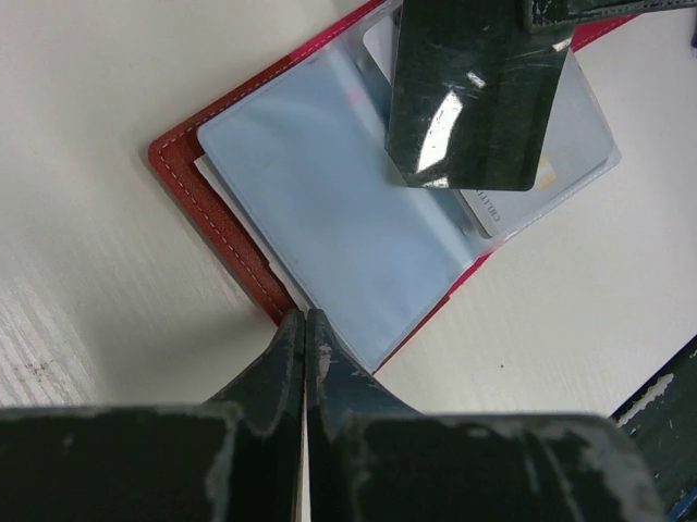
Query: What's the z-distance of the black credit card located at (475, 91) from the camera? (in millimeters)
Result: around 155 millimeters
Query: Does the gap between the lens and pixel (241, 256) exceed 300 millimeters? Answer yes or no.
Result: no
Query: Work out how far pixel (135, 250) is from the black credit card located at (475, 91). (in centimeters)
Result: around 11.7 centimeters
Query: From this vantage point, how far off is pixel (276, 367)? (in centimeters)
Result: around 9.6 centimeters
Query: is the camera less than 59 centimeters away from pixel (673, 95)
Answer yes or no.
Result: yes
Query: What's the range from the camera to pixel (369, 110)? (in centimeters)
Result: around 15.7 centimeters
